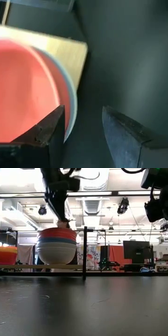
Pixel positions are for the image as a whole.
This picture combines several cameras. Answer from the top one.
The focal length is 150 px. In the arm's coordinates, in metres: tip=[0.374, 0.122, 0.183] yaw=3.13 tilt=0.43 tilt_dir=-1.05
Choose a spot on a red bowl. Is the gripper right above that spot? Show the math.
Red bowl: pixel (6, 88)
Going straight down, the gripper lands at: (98, 97)
Offset right in the image ≈ -0.128 m
Offset up in the image ≈ 0.018 m
Image right, in the arm's axes = (cos(yaw), sin(yaw)) = (cos(3.13), sin(3.13)) = (-1.000, 0.012)
Image up, in the arm's axes = (-sin(yaw), cos(yaw)) = (-0.012, -1.000)
Move = offset right * image right + offset up * image up = -0.128 * (-1.000, 0.012) + 0.018 * (-0.012, -1.000) = (0.128, -0.020) m
New position = tip + move = (0.374, 0.122) + (0.128, -0.020) = (0.502, 0.102) m
Distance to move = sqrt(0.128^2 + (-0.020)^2) = 0.130 m
Lined up (within 0.02 m)? 0.130 >= 0.02, so no
